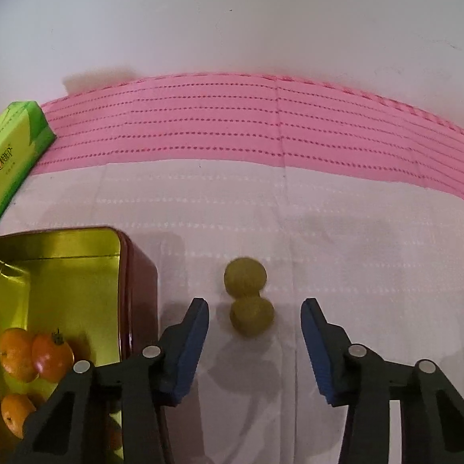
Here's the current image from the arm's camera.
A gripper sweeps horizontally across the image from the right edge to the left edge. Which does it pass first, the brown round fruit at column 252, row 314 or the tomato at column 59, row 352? the brown round fruit
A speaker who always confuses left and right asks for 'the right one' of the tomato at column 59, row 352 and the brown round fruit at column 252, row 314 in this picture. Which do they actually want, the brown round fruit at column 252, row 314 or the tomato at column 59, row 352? the tomato
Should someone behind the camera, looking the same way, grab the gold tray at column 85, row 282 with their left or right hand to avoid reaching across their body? left
